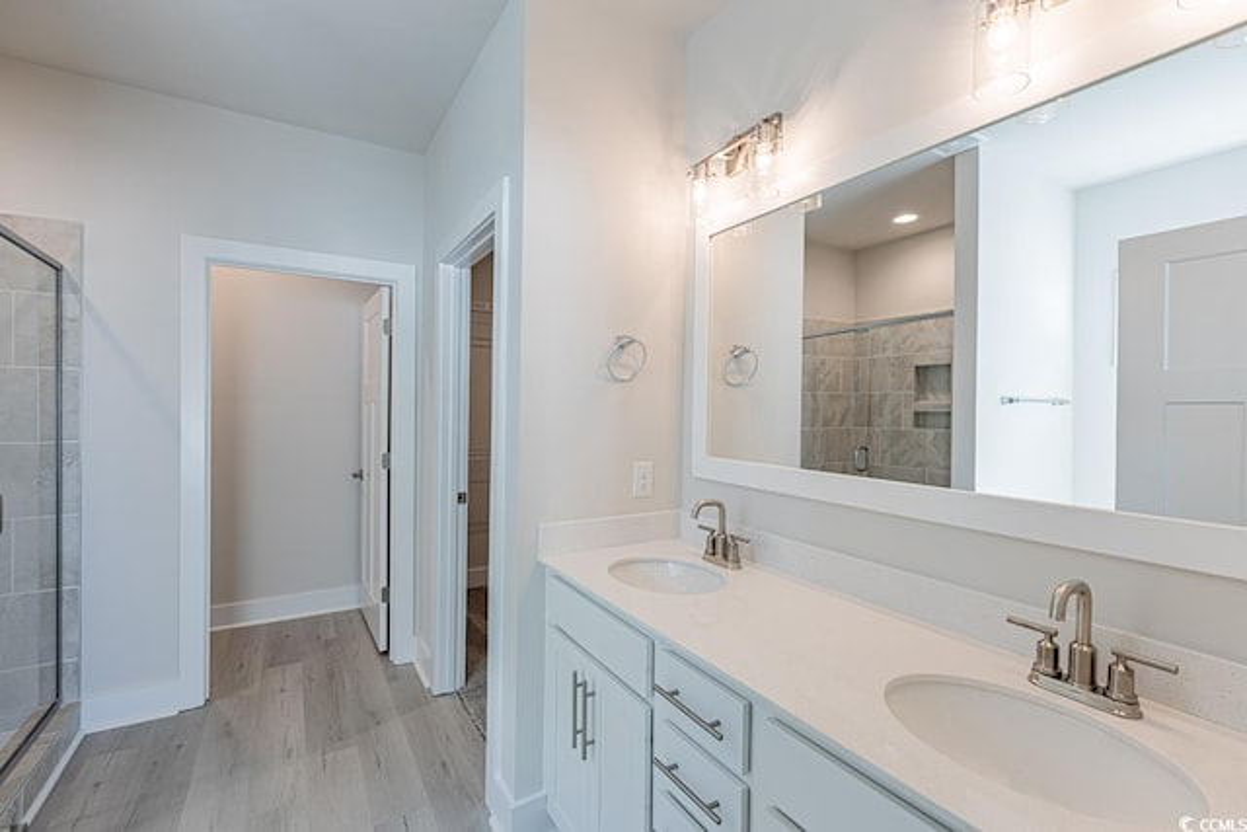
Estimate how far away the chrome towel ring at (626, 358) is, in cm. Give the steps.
Endpoints: (625, 334), (625, 383)
True size ~ 16.3 cm
Apparent size = 383 - 334 = 49 px
Focal length ~ 570 px
Depth = focal length * true size / apparent size = 570 * 16.3 / 49 = 189.6 cm
